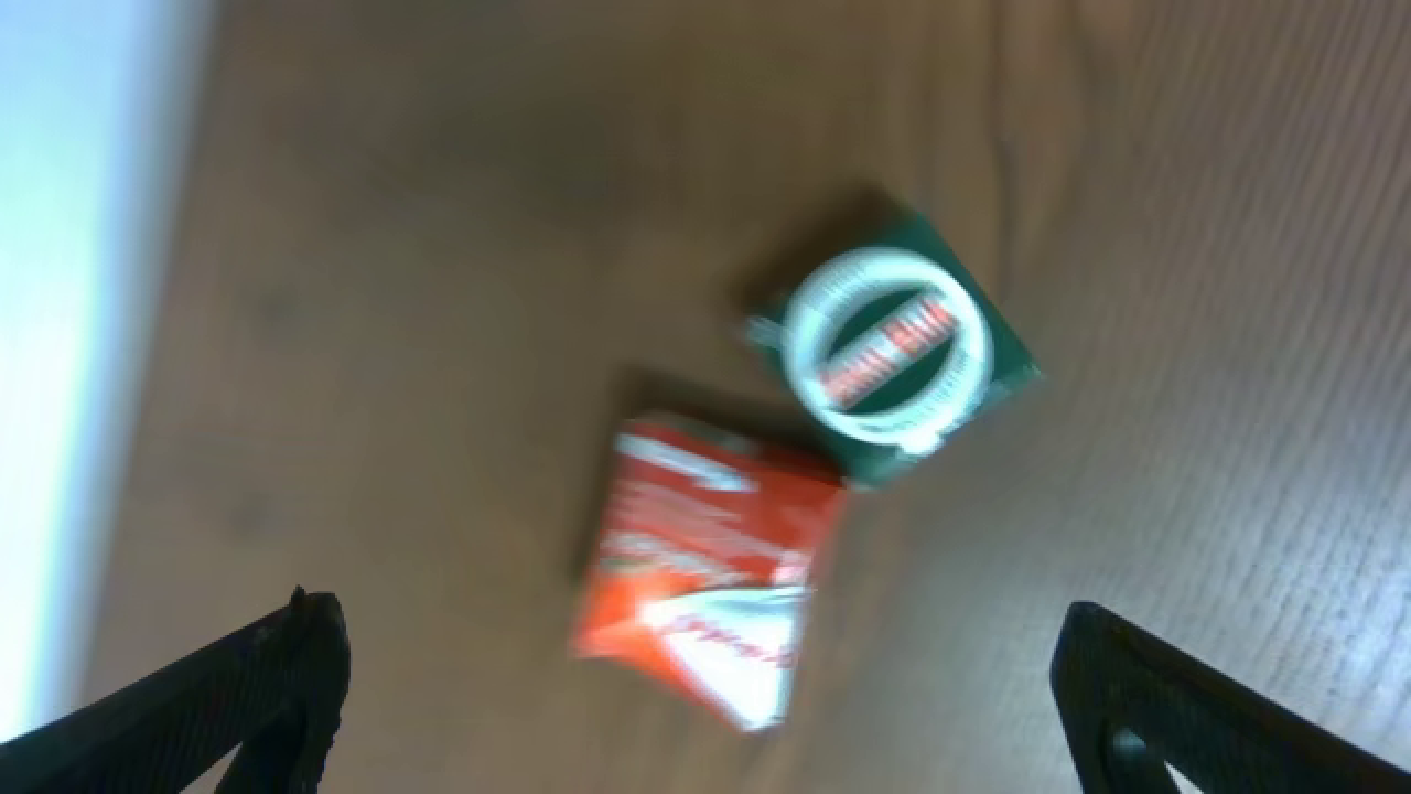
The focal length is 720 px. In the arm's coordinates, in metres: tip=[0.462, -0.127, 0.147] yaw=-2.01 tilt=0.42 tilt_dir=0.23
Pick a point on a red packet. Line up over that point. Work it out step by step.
Red packet: at (706, 567)
Spot straight below the gripper: (813, 465)
Error right in the picture ≈ -0.031 m
Error up in the picture ≈ -0.033 m
Picture right, in the arm's axes = (cos(yaw), sin(yaw)) = (cos(-2.01), sin(-2.01)) = (-0.425, -0.905)
Picture up, in the arm's axes = (-sin(yaw), cos(yaw)) = (0.905, -0.425)
Move = error right × picture right + error up × picture up = -0.031 × (-0.425, -0.905) + (-0.033) × (0.905, -0.425) = (-0.017, 0.042) m
Goal = tip + move = (0.462, -0.127) + (-0.017, 0.042) = (0.445, -0.085) m
Length of the move = √((-0.017)² + 0.042²) = 0.045 m
Already lined up (within 0.02 m)? 0.045 ≥ 0.02, so no
